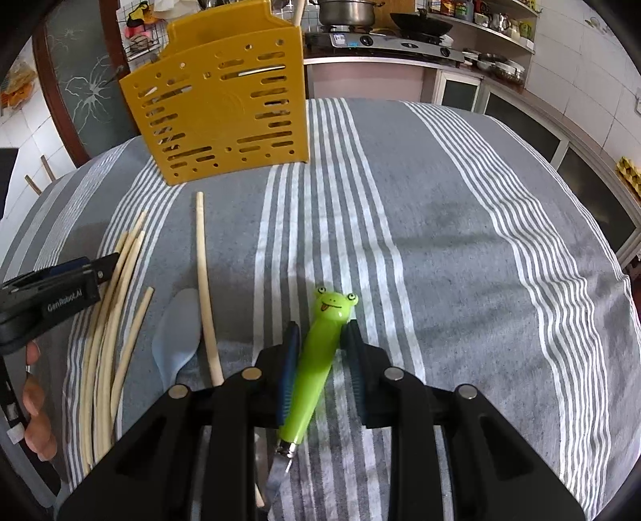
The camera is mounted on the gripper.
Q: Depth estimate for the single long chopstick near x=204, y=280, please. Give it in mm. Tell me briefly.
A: Looks like 140 millimeters.
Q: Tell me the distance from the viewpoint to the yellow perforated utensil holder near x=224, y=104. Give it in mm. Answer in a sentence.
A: Its depth is about 158 millimeters.
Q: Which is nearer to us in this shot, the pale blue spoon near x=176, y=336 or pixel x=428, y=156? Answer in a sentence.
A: The closer one is the pale blue spoon near x=176, y=336.
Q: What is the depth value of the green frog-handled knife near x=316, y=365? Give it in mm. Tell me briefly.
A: About 107 millimeters from the camera.
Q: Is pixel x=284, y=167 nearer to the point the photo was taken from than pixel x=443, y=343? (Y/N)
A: N
